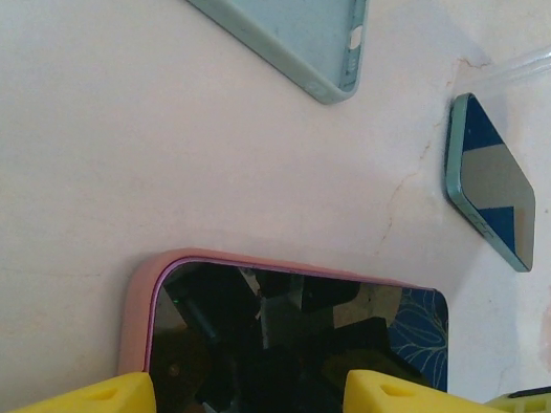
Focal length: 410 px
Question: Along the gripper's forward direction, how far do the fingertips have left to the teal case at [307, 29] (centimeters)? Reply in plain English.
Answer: About 11.1 cm along the axis.

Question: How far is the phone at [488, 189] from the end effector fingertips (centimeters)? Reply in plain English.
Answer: That's about 23.3 cm.

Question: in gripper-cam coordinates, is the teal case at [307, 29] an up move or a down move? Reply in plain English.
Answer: It's up.

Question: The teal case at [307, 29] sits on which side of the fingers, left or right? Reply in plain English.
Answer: Right, that's it.

